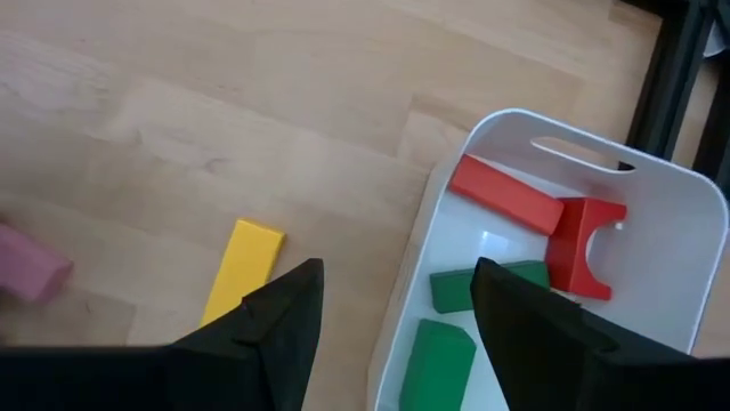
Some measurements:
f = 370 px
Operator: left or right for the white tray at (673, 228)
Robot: right
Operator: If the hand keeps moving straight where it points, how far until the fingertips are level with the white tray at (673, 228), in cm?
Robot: roughly 9.0 centimeters
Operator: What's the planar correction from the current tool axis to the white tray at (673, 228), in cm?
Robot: right: 16.0 centimeters; down: 2.7 centimeters
